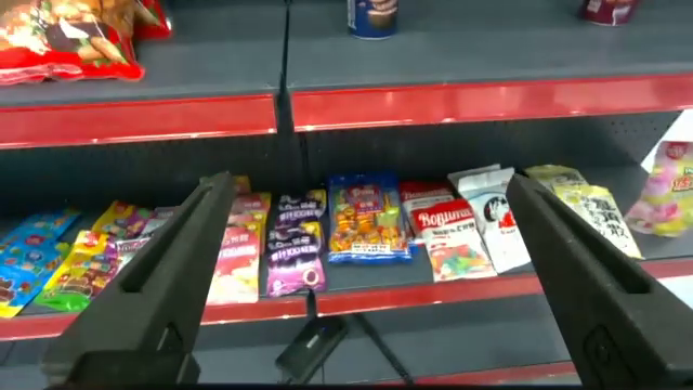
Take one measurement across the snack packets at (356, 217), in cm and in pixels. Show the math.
Actual span ≈ 14.5 cm
Opposite edges: (330, 218), (400, 216)
Span in pixels = √((400 - 330)² + (218 - 216)²) = 70 px
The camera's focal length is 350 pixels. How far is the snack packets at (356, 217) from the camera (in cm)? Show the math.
Depth = focal length · actual span / span in pixels = 350 · 14.5 / 70 = 72.5 cm
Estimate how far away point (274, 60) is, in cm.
41.5
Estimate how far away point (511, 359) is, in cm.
95.0
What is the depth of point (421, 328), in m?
1.002
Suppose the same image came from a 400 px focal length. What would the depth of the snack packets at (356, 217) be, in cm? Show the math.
Depth = focal length · actual span / span in pixels = 400 · 14.5 / 70 = 82.9 cm
